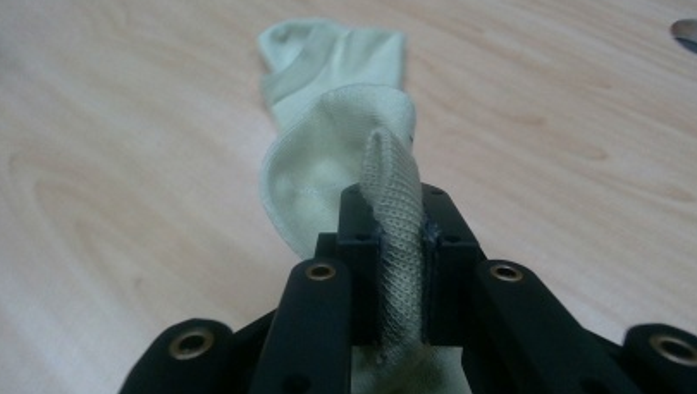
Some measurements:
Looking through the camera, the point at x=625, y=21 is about 305 millimetres away.
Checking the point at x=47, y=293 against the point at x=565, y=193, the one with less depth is the point at x=47, y=293.
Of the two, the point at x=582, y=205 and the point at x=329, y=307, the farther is the point at x=582, y=205.
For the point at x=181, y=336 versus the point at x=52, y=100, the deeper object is the point at x=52, y=100.
